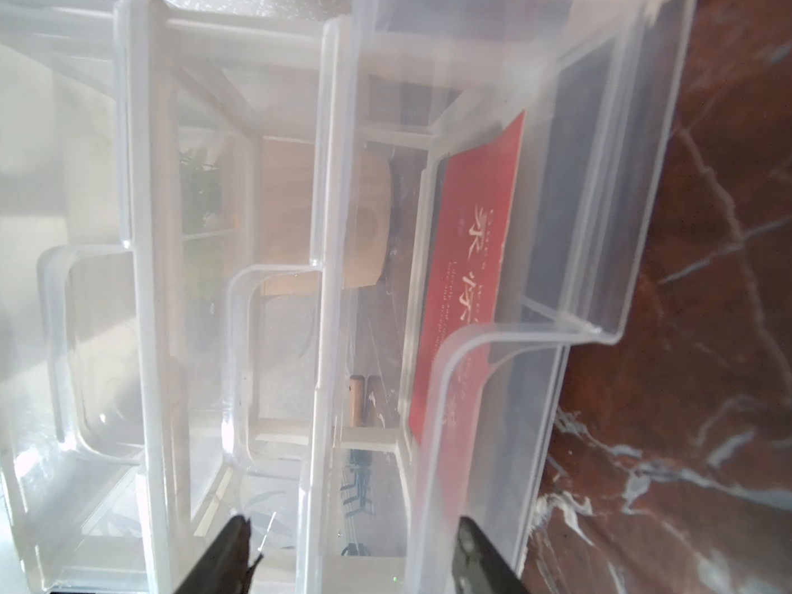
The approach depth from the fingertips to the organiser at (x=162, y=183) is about 0.048 m.
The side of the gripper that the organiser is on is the left.
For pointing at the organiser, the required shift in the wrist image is up.
